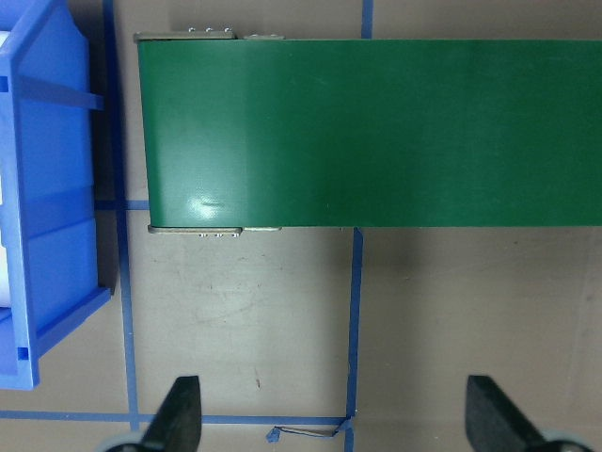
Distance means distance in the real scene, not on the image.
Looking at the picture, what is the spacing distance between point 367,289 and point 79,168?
30.3cm

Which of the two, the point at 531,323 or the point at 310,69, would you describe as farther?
the point at 531,323

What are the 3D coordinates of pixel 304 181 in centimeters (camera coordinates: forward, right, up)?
(36.5, -0.1, 3.7)

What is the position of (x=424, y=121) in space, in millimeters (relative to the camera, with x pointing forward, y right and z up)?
(356, 98, 85)

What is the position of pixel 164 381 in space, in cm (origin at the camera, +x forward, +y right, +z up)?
(47.6, -15.5, -17.1)

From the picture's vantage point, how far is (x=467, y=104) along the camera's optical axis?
0.354 meters

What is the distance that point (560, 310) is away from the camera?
0.461 meters

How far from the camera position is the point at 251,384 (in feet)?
1.563

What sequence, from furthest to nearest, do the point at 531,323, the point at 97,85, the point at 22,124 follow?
the point at 531,323 → the point at 97,85 → the point at 22,124

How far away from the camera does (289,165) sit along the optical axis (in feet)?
1.190

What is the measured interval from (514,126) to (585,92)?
6.3cm

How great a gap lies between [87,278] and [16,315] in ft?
0.356

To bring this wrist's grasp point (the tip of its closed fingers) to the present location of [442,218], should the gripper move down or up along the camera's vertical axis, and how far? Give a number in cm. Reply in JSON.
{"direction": "up", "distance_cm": 6.4}

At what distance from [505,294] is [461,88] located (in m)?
0.227

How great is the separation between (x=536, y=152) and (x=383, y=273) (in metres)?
0.182

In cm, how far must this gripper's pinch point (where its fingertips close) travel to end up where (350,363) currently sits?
32.7

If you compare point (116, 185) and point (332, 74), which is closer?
point (332, 74)

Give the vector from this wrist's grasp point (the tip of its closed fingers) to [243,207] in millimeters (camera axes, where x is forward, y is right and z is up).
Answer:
(208, -64, 73)

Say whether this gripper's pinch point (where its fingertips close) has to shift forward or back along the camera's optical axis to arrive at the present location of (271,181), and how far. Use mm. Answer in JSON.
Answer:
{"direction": "forward", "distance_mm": 204}

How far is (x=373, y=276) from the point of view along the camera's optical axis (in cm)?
45.4

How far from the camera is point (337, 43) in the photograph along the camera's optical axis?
0.345 m

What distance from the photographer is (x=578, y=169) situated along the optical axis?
1.192 ft

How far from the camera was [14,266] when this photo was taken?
311 mm

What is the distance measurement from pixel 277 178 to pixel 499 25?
0.257 metres

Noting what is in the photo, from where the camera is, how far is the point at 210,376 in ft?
1.558

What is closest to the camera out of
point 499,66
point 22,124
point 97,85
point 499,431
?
point 499,431

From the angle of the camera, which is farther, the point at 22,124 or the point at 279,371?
the point at 279,371
